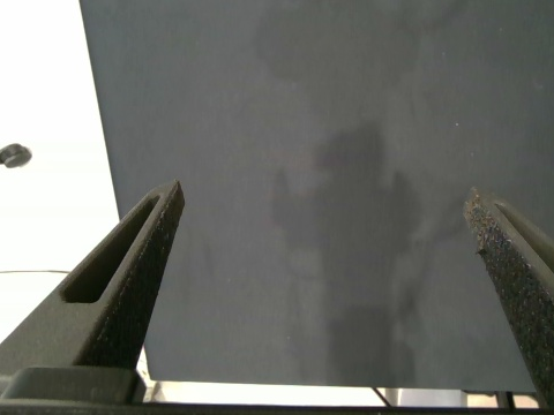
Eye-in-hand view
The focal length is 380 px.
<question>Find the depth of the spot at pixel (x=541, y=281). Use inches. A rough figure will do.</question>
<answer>3 in</answer>
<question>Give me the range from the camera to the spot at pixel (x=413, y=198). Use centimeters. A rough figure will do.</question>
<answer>32 cm</answer>
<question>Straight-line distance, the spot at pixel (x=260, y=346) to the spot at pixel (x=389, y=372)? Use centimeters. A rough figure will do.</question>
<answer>13 cm</answer>
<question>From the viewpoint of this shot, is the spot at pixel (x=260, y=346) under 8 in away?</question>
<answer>no</answer>
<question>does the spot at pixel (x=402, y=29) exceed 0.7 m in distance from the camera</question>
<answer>no</answer>
